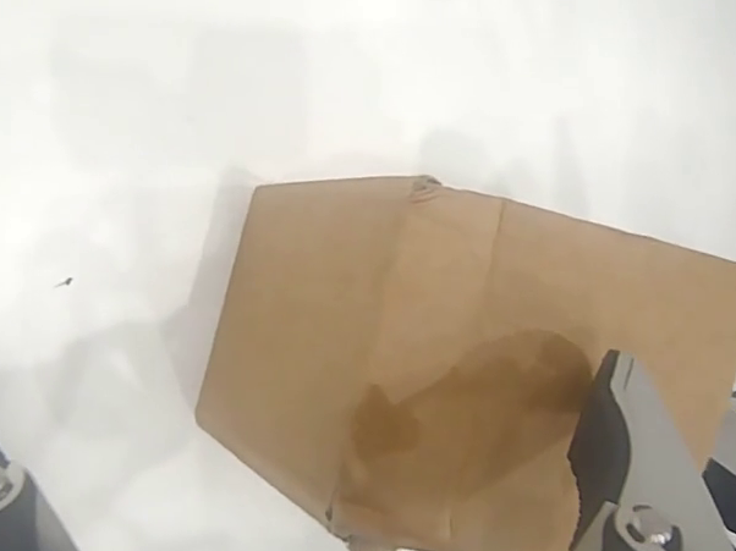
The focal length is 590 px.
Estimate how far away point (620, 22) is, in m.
0.273
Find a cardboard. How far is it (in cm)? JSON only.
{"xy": [411, 342], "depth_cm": 12.1}
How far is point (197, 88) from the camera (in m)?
0.173
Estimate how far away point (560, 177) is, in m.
0.270
